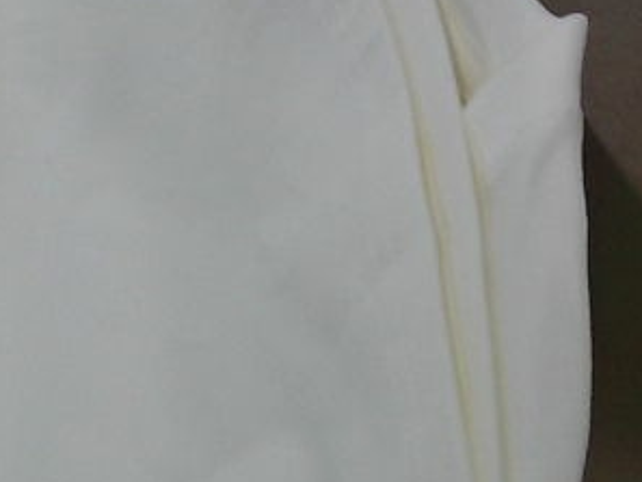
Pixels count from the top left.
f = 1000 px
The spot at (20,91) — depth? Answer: Measured from the camera, the spot at (20,91) is 318 millimetres away.
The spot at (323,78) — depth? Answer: Measured from the camera, the spot at (323,78) is 261 millimetres away.
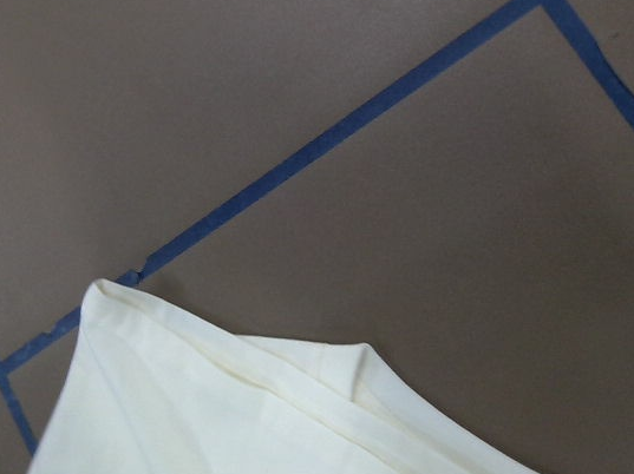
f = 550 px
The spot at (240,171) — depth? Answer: Measured from the camera, the spot at (240,171) is 304 millimetres away.
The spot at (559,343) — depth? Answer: Measured from the camera, the spot at (559,343) is 261 millimetres away.
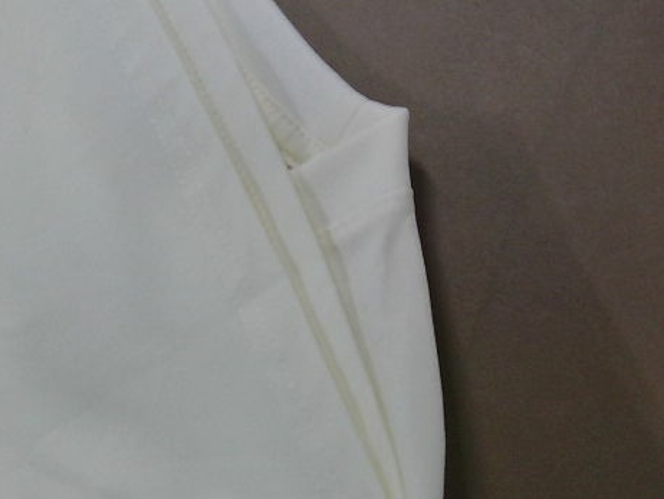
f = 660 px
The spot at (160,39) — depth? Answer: Measured from the camera, the spot at (160,39) is 209 millimetres away.
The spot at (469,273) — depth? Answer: Measured from the camera, the spot at (469,273) is 184 millimetres away.
